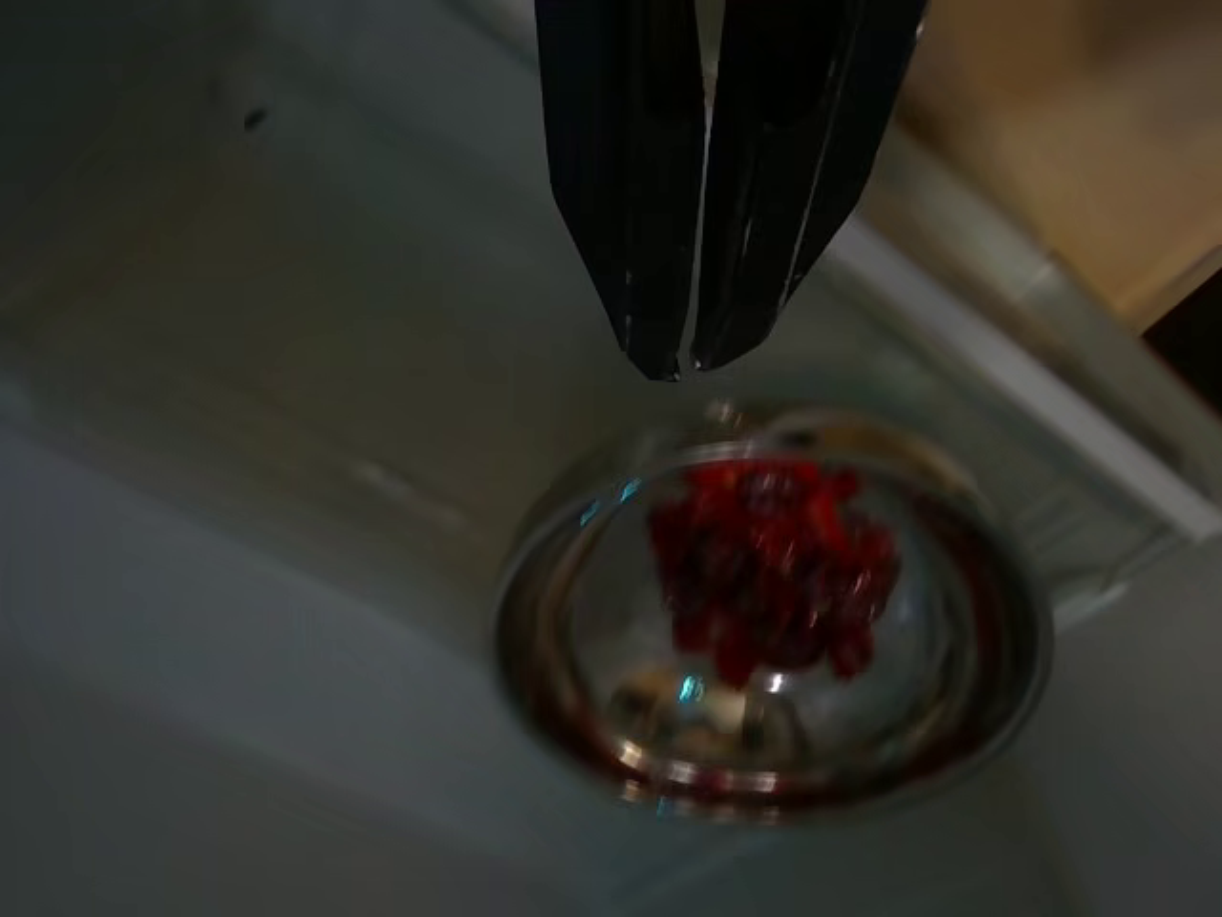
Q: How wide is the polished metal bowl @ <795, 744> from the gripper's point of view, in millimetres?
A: 166 mm
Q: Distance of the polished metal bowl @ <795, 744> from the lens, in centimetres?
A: 28.2 cm
